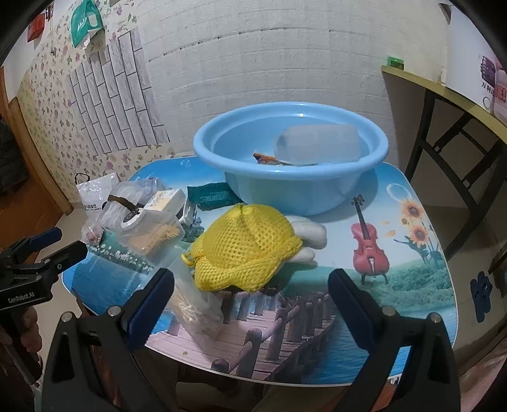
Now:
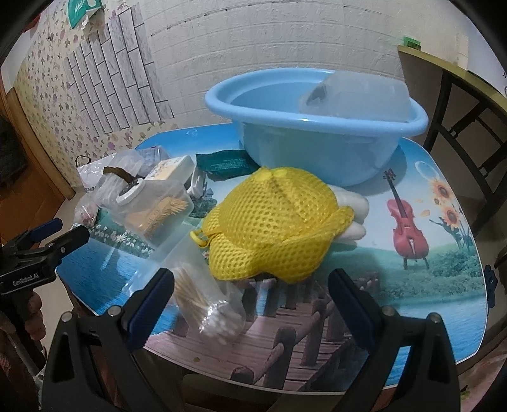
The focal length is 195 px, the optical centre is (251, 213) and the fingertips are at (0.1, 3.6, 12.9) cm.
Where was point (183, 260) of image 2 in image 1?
[176, 276]
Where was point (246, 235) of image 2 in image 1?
[220, 258]
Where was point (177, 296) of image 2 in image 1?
[171, 304]
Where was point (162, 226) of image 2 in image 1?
[159, 248]
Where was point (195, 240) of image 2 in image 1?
[185, 260]
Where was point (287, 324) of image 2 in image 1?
[255, 327]
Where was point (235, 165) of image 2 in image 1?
[220, 197]
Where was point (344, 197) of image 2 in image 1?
[302, 227]
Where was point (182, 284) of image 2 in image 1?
[175, 295]
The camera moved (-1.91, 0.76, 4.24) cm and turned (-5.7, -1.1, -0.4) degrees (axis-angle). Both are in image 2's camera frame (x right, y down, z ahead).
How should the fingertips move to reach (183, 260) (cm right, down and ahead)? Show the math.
Match in image 1: (176, 276)
Lens distortion: small
Without the rotation = (176, 276) rotated by (5.7, 1.1, 0.4) degrees = (182, 254)
Shift in y = 254 - 260 = -6 px, too small to triangulate
Depth by eye ≈ 12.7 cm
Right of the camera ≈ -4.8 cm
Down from the camera ≈ 3.2 cm
From the fingertips = (right, down, depth) - fingertips = (-4.8, 3.2, 12.7) - (0.1, 3.6, 12.9) = (-4.9, -0.4, -0.2) cm
If I closed now, would that point be between the fingertips? maybe
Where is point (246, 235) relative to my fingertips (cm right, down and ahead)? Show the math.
Match in image 1: (220, 258)
Lens distortion: small
Without the rotation = (220, 258) rotated by (5.7, 1.1, 0.4) degrees = (224, 238)
Shift in x = 224 - 246 = -22 px
Pixels from centre = 224 - 251 = -27 px
Depth = (focal length * move right - pixels from centre * move ahead) / shift = (195 * (-1.91) - (-27) * 4.24) / (-22) = (-372.45 - (-114.48)) / (-22) = -257.97 / (-22) = 11.7 cm
Right of the camera = (x - centre x) * depth / focal length = (246 - 251) * 11.7 / 195 = -0.3 cm
Down from the camera = (y - centre y) * depth / focal length = (235 - 213) * 11.7 / 195 = 1.3 cm
From the fingertips = (right, down, depth) - fingertips = (-0.3, 1.3, 11.7) - (0.1, 3.6, 12.9) = (-0.4, -2.3, -1.2) cm
If I closed now, would that point be between the fingertips? no
